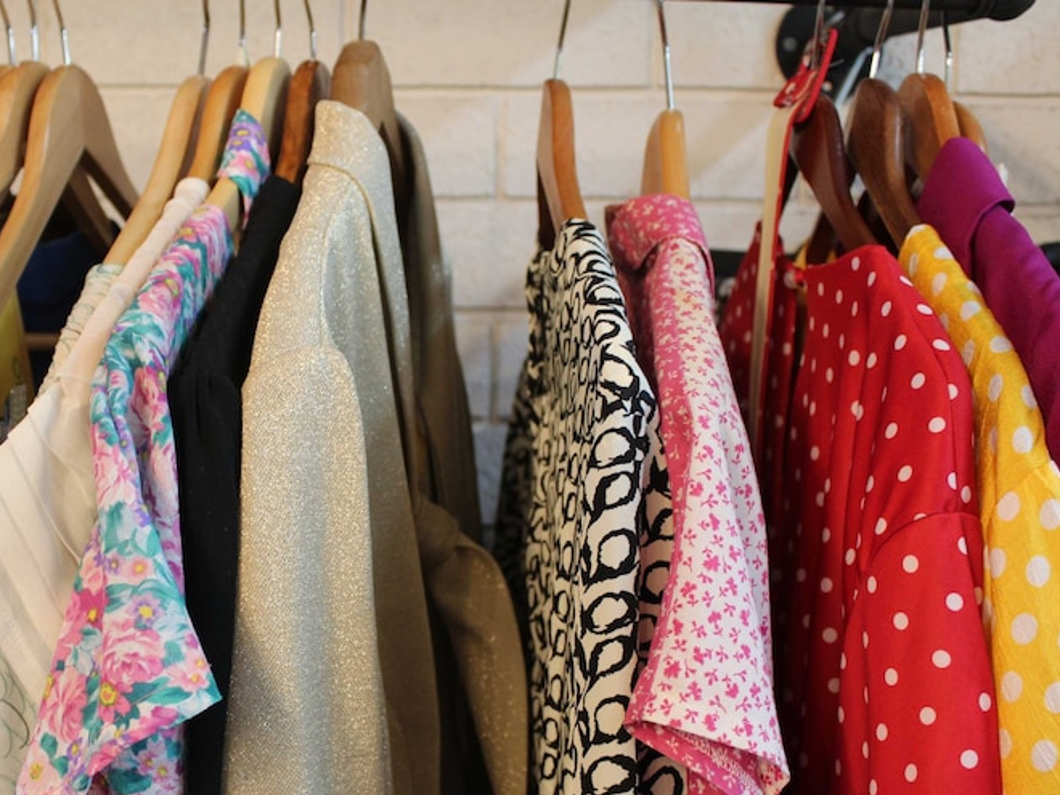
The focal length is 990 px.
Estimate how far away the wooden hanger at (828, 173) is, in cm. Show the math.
Edge pixels: (819, 95), (865, 245)
Physical span ≈ 9.8 cm
Apparent span = √((865 − 819)² + (245 − 95)²) = 157 px
Distance from the camera = focal length × physical span / apparent span = 990 × 9.8 / 157 = 61.8 cm
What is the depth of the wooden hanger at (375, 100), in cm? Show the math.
Edge pixels: (366, 39), (398, 208)
Physical span ≈ 10.8 cm
Apparent span = √((398 − 366)² + (208 − 39)²) = 172 px
Distance from the camera = focal length × physical span / apparent span = 990 × 10.8 / 172 = 62.2 cm
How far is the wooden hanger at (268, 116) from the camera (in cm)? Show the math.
Edge pixels: (282, 58), (228, 224)
Physical span ≈ 10.9 cm
Apparent span = √((282 − 228)² + (224 − 58)²) = 175 px
Distance from the camera = focal length × physical span / apparent span = 990 × 10.9 / 175 = 61.7 cm
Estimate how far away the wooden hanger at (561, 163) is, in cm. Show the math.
Edge pixels: (547, 79), (552, 247)
Physical span ≈ 11.2 cm
Apparent span = √((552 − 547)² + (247 − 79)²) = 168 px
Distance from the camera = focal length × physical span / apparent span = 990 × 11.2 / 168 = 66.0 cm
